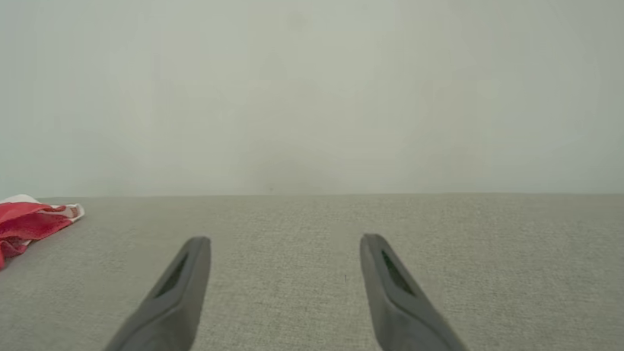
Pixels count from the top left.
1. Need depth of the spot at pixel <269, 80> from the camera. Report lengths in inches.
The depth is 21.4 inches.
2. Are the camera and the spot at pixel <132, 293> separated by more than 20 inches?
no
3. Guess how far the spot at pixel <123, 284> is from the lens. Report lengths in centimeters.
Looks like 26.8 centimeters.
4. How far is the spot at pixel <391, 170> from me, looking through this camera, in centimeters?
About 54.4 centimeters.
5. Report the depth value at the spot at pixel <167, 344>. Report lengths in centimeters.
About 7.4 centimeters from the camera.
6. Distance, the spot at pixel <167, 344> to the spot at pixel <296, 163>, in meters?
About 0.506 meters apart.
